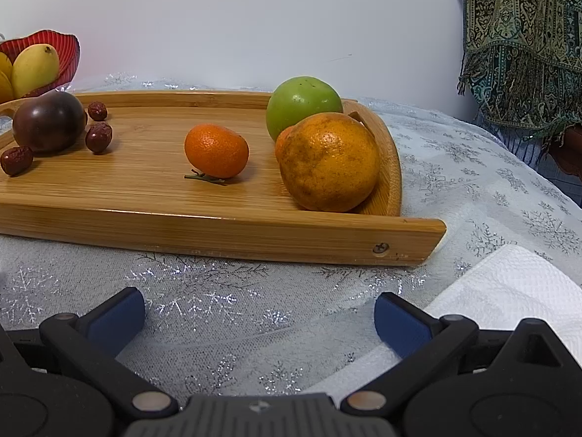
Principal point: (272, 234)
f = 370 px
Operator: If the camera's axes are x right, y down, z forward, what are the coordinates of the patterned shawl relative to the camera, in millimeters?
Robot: 508, -252, 491
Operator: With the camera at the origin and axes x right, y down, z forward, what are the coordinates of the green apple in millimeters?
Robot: 27, -77, 252
